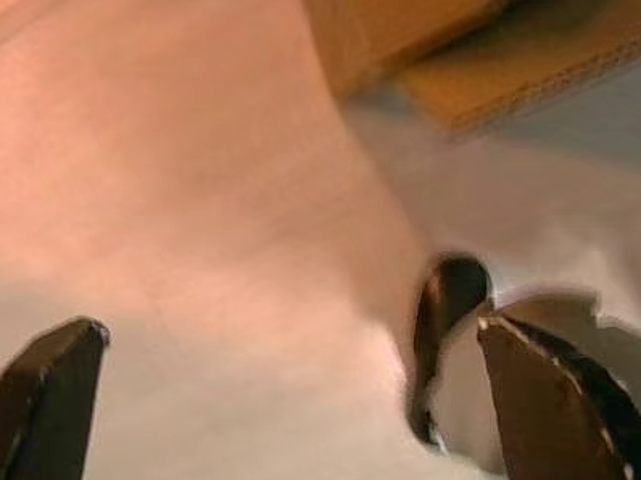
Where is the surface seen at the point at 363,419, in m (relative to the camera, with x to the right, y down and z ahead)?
(0.042, 0.179, 0.653)

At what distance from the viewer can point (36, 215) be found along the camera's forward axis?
2.125 feet

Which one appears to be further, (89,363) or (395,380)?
(395,380)

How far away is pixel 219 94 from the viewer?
2.054ft

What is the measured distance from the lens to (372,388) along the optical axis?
0.648 m

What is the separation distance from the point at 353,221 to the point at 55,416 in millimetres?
557

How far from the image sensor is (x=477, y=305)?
0.601 metres

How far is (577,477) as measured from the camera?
84 millimetres

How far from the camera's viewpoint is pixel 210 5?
0.621m

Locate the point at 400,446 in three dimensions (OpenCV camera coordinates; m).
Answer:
(0.078, 0.207, 0.655)

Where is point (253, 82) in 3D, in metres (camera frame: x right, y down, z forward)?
(-0.064, -0.147, 0.621)

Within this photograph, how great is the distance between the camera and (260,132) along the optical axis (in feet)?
2.041

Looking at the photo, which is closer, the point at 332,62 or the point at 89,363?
the point at 89,363

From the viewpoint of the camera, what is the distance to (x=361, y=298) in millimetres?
639

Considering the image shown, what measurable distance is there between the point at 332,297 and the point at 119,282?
0.214 meters

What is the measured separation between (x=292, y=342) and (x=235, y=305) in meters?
0.067

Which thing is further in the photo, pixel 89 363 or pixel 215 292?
pixel 215 292

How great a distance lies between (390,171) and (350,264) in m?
0.096

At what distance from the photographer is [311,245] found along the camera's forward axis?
2.087 feet

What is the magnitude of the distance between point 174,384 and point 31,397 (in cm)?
60.3

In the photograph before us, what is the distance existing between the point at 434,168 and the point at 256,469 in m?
0.349
